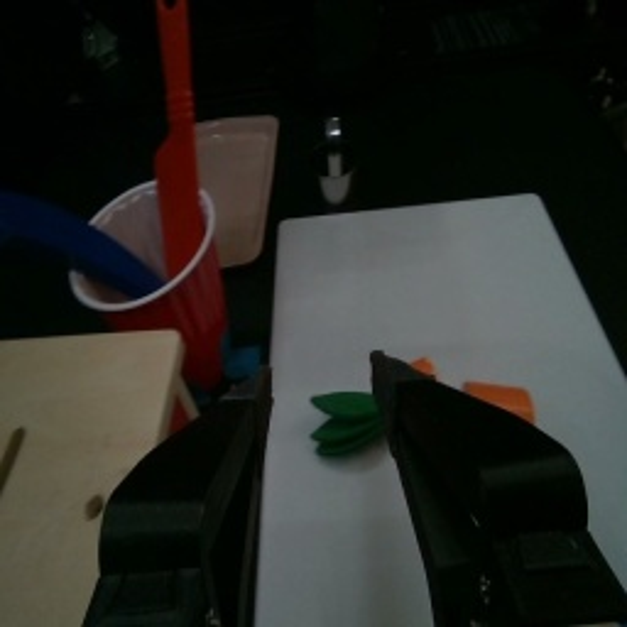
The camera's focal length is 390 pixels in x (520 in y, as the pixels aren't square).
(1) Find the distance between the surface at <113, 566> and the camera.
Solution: 0.069 meters.
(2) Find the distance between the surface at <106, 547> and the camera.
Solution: 0.069 meters.
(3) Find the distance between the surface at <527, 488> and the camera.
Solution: 0.072 meters.
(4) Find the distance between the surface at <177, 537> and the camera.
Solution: 0.069 meters.
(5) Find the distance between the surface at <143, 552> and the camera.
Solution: 0.069 meters.
